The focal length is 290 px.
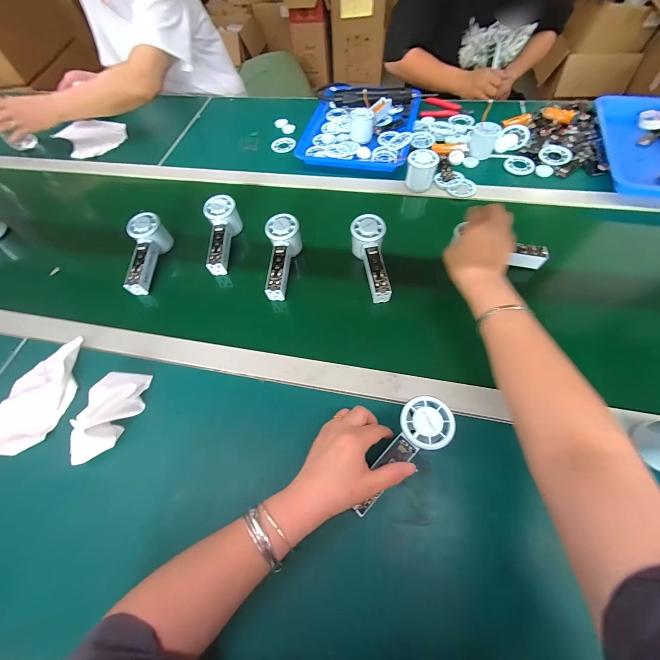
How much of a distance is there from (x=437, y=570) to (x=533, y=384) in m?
0.222

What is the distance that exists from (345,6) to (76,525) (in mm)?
2927

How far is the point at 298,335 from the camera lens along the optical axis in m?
0.601

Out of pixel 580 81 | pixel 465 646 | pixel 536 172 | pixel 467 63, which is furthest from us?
pixel 580 81

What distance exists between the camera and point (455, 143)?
0.654 meters

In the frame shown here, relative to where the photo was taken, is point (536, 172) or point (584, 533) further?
point (536, 172)

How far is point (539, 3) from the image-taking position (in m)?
0.750

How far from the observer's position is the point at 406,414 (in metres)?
0.336

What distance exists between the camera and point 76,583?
1.148 ft

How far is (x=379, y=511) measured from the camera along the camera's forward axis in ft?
1.102

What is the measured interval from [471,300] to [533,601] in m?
0.320

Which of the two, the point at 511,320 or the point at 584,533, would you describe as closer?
the point at 584,533

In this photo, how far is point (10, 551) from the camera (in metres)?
0.345

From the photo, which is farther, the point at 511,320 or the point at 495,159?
the point at 495,159

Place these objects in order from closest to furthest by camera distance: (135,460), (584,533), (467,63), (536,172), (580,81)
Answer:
(584,533) < (135,460) < (536,172) < (467,63) < (580,81)

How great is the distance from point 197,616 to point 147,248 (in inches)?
21.18

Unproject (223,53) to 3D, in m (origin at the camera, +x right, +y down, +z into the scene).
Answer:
(-0.336, -0.874, 0.917)

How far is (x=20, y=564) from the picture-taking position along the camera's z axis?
13.51 inches

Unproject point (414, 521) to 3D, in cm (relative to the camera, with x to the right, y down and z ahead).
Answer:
(9.6, 21.9, 33.2)

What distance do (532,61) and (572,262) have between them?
0.641 meters

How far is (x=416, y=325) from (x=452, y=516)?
32.4 cm

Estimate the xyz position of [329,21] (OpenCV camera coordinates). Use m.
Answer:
(-0.001, -2.161, 2.033)

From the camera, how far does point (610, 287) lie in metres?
0.930
